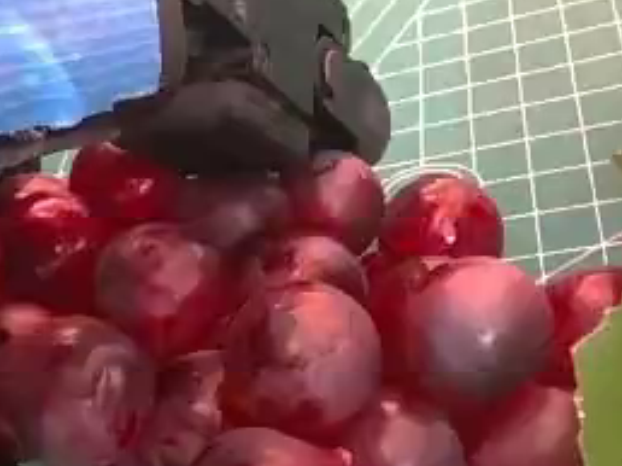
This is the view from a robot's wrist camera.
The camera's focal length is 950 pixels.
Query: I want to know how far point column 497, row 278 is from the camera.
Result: 11.6 cm
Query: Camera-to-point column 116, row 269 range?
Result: 11.6 cm
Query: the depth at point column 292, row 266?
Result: 11.8 cm
